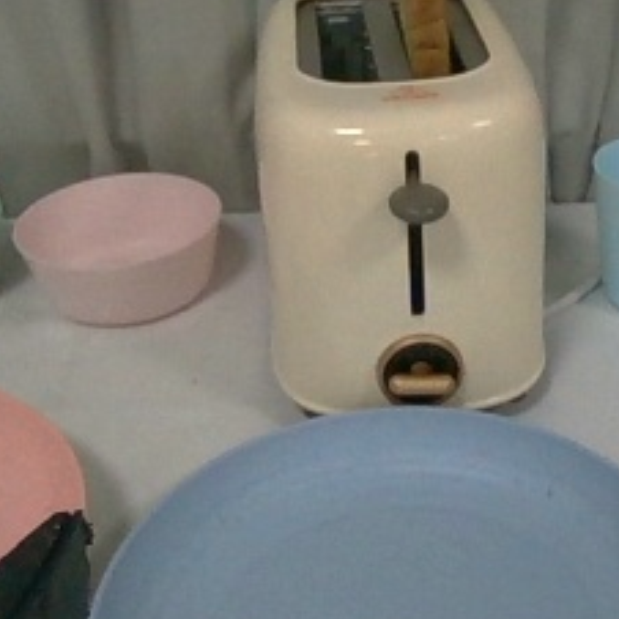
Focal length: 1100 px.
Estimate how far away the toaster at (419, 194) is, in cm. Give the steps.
Actual size ≈ 12.5 cm
Endpoints: (260, 200), (542, 190)
Size in pixels = √((542 − 260)² + (200 − 190)²) = 282 px
Depth = focal length × actual size / size in pixels = 1100 × 12.5 / 282 = 48.8 cm
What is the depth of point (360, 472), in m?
0.48
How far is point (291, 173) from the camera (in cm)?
46.5
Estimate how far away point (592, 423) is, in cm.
52.8
